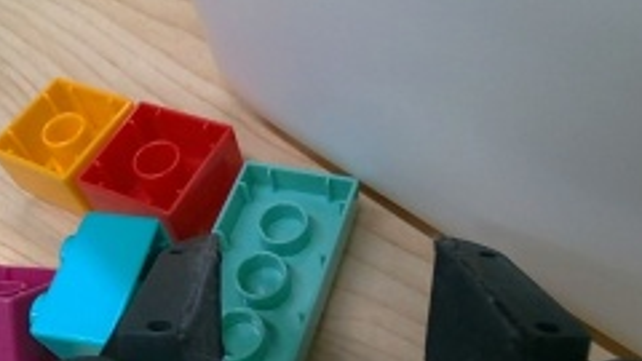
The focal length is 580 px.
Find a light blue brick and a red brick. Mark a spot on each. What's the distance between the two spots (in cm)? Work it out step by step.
Light blue brick: at (94, 287), depth ≈ 12.3 cm
Red brick: at (159, 167), depth ≈ 15.9 cm
Difference across the image ≈ 3.2 cm
Depth difference = 15.9 - 12.3 = 3.6 cm
Straight-line distance = sqrt(difference across the image^2 + depth difference^2) = sqrt(3.2^2 + 3.6^2) = 4.8 cm
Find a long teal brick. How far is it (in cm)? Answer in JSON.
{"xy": [282, 287], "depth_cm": 13.8}
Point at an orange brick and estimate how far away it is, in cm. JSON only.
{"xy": [62, 132], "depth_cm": 17.1}
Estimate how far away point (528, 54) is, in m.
0.08
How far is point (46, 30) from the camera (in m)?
0.23
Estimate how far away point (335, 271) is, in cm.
14.8
